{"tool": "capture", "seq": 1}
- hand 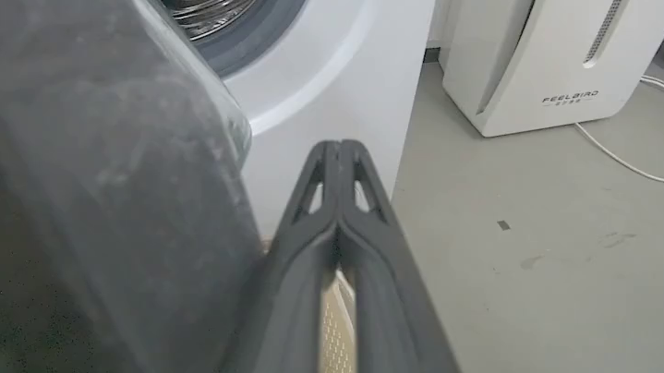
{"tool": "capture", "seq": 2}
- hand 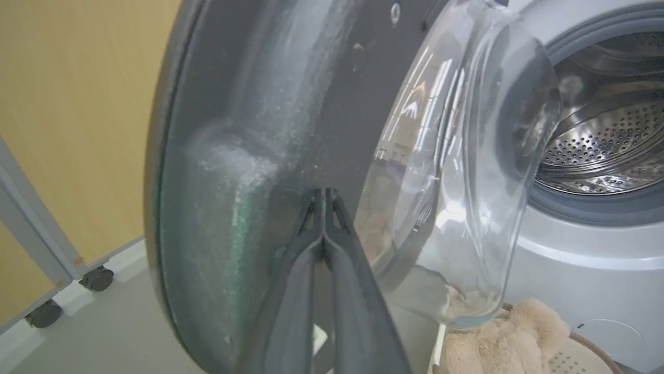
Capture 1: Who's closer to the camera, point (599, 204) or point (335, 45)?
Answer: point (335, 45)
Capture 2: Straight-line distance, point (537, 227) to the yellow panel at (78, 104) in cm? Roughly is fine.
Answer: 94 centimetres
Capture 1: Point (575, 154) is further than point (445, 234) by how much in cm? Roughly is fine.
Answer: 16 centimetres
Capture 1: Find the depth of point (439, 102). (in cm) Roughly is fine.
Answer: 106 centimetres
